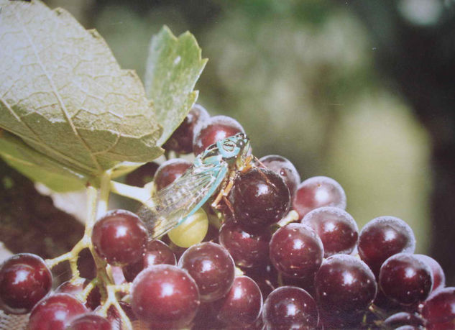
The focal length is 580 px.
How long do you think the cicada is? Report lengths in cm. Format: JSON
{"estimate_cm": 3.6}
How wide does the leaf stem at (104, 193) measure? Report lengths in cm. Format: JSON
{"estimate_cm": 0.3}
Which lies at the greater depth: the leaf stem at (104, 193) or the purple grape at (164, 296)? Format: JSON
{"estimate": "leaf stem"}
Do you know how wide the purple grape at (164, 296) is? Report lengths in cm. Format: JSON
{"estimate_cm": 1.6}
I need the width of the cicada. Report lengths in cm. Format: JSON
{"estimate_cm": 1.2}
